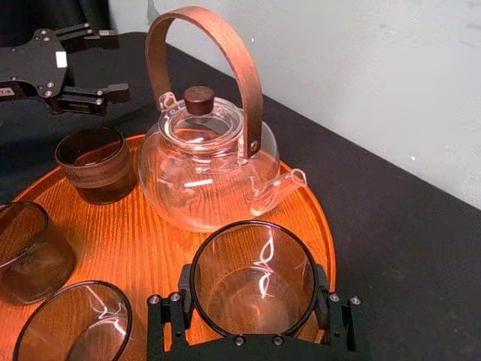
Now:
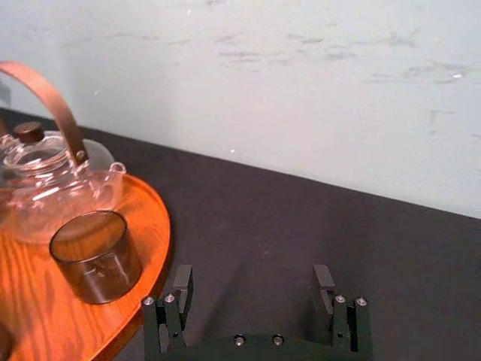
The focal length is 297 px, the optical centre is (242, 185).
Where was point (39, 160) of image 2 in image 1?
[201, 140]
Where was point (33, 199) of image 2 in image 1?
[185, 185]
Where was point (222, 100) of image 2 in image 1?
[434, 92]
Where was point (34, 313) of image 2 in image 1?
hidden
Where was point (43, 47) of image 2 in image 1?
out of view
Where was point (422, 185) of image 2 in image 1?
out of view
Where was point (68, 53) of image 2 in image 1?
out of view
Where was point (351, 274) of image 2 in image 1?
out of view
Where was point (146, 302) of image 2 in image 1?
on the gripper
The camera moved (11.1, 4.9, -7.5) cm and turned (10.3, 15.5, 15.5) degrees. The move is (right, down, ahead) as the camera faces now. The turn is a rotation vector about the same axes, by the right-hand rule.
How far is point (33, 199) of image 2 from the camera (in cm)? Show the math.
Match in image 1: (185, 185)
Lens distortion: small
Corrected for the turn = (185, 185) rotated by (-10.3, -15.5, -15.5) degrees = (103, 270)
Parallax in y = 270 - 199 = 71 px
Pixels from centre = 270 - 185 = 85 px
Depth = (focal length * move down - pixels from centre * move ahead) / parallax = (297 * 4.9 - 85 * (-7.5)) / 71 = (1455.3 - (-637.5)) / 71 = 2092.8 / 71 = 29.5 cm
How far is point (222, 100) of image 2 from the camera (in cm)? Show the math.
Match in image 1: (434, 92)
Lens distortion: small
Corrected for the turn = (434, 92) rotated by (-10.3, -15.5, -15.5) degrees = (311, 124)
Parallax in x = 311 - 222 = 89 px
Pixels from centre = 311 - 242 = 69 px
Depth = (focal length * move right - pixels from centre * move ahead) / parallax = (297 * 11.1 - 69 * (-7.5)) / 89 = (3296.7 - (-517.5)) / 89 = 3814.2 / 89 = 42.9 cm
